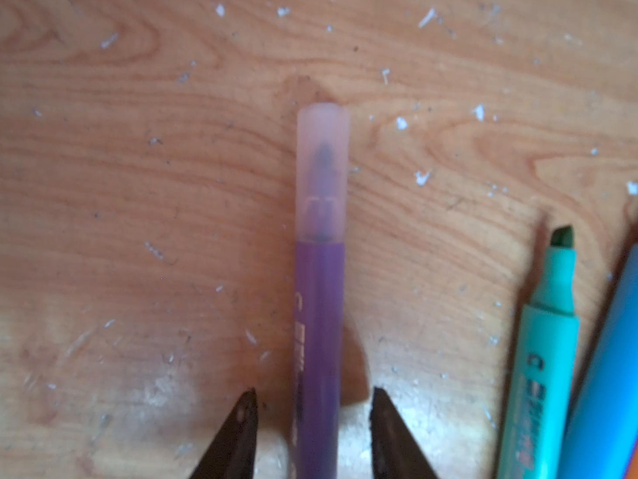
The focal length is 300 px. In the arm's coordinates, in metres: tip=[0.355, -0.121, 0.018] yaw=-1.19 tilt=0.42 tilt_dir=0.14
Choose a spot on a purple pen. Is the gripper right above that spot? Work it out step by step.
Purple pen: at (319, 442)
Going straight down, the gripper lands at: (305, 408)
Offset right in the image ≈ 0.004 m
Offset up in the image ≈ -0.007 m
Image right, in the arm's axes = (cos(yaw), sin(yaw)) = (cos(-1.19), sin(-1.19)) = (0.372, -0.928)
Image up, in the arm's axes = (-sin(yaw), cos(yaw)) = (0.928, 0.372)
Move = offset right × image right + offset up × image up = 0.004 × (0.372, -0.928) + (-0.007) × (0.928, 0.372) = (-0.005, -0.006) m
Target = tip + move = (0.355, -0.121) + (-0.005, -0.006) = (0.350, -0.127) m
Distance to move = √((-0.005)² + (-0.006)²) = 0.008 m
Lined up (within 0.02 m)? 0.008 < 0.02, so yes
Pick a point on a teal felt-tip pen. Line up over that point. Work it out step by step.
Teal felt-tip pen: at (547, 340)
Going straight down, the gripper lands at: (305, 408)
Offset right in the image ≈ 0.078 m
Offset up in the image ≈ 0.019 m
Image right, in the arm's axes = (cos(yaw), sin(yaw)) = (cos(-1.19), sin(-1.19)) = (0.372, -0.928)
Image up, in the arm's axes = (-sin(yaw), cos(yaw)) = (0.928, 0.372)
Move = offset right × image right + offset up × image up = 0.078 × (0.372, -0.928) + 0.019 × (0.928, 0.372) = (0.047, -0.065) m
Target = tip + move = (0.355, -0.121) + (0.047, -0.065) = (0.402, -0.186) m
Distance to move = √(0.047² + (-0.065)²) = 0.080 m
Lined up before the move (within 0.02 m)? 0.080 ≥ 0.02, so no
